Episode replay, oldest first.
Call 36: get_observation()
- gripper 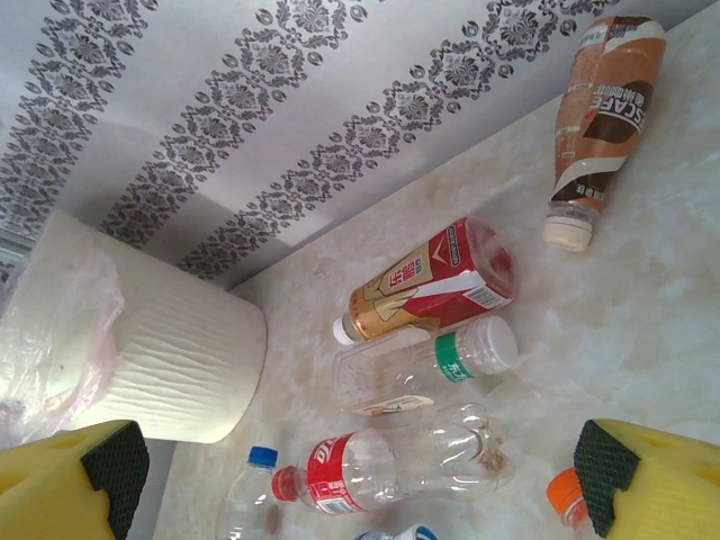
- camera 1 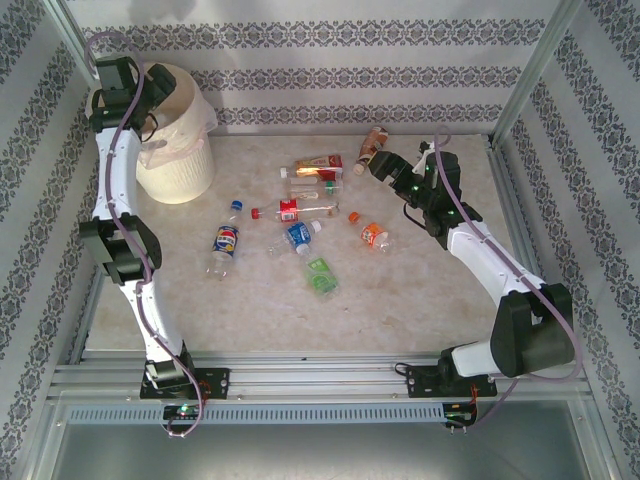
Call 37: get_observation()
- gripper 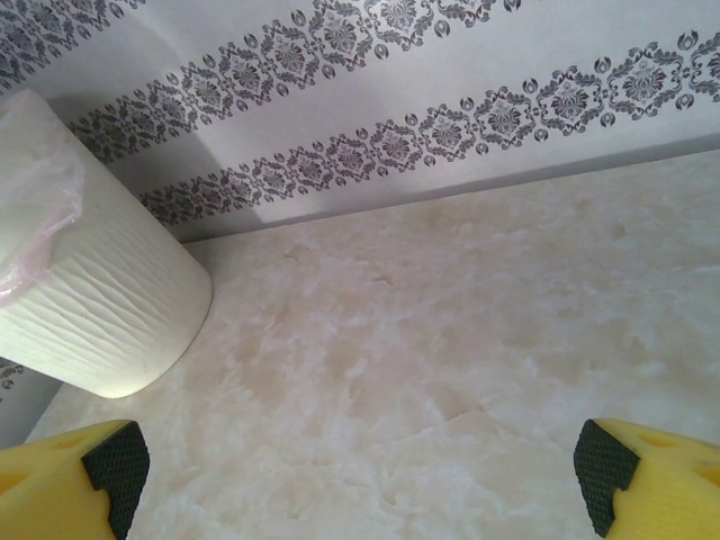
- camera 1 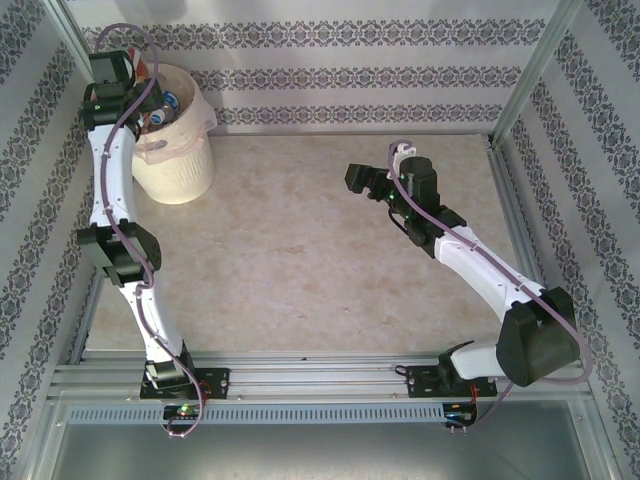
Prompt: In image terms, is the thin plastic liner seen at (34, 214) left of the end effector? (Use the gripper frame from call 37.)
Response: yes

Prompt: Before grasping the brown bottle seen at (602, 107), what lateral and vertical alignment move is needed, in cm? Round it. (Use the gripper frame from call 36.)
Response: The move is 17 cm to the right and 4 cm up.

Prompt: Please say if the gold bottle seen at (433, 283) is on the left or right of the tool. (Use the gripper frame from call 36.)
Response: Confirmed: right.

